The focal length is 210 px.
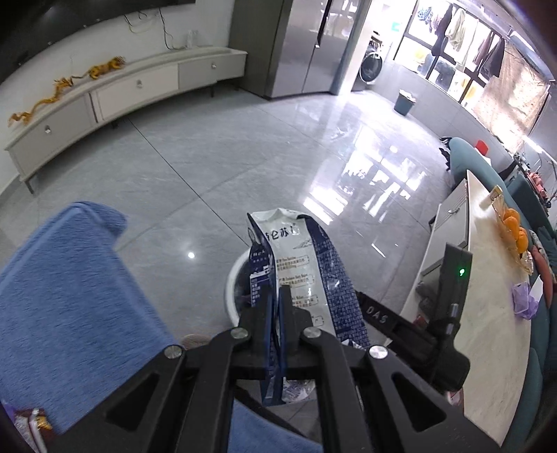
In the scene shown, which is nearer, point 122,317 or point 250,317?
point 250,317

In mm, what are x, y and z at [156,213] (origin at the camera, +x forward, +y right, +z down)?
(750, -470, -84)

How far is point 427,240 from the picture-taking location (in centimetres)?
98.4

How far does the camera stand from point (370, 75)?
2053 mm

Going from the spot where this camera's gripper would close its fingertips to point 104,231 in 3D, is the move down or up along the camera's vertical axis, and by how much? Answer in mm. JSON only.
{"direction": "up", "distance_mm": 39}

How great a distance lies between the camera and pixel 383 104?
7.670ft

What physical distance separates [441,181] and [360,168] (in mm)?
1010

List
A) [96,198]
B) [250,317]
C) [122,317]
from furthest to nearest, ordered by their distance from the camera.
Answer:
[96,198], [122,317], [250,317]

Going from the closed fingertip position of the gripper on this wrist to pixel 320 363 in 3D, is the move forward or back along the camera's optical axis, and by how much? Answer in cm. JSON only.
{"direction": "back", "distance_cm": 6.7}

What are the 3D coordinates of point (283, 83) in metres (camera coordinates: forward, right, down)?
(1.387, 0.065, -1.202)

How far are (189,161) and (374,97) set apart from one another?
2.95 meters

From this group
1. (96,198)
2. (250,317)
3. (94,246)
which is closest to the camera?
(250,317)

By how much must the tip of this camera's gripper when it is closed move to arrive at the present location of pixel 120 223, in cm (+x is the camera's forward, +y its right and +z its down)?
(16.1, -26.3, -5.4)

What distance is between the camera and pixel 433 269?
1.968 ft

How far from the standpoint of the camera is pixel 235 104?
4.461 feet

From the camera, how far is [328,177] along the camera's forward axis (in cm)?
106.3

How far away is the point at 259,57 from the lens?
1218 mm

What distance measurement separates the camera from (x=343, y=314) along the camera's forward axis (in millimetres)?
110

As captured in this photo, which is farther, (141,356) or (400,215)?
(400,215)

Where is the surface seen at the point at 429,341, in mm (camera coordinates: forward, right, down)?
(104, 105, 73)

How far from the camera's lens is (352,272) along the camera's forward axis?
0.78 metres

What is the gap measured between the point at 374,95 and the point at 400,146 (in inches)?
67.77

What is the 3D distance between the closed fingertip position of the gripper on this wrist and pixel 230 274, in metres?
0.29

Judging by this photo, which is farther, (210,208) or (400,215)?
(400,215)

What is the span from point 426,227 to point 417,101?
105.57 inches

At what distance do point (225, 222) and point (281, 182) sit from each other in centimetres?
33.8

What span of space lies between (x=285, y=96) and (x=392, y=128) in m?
1.18
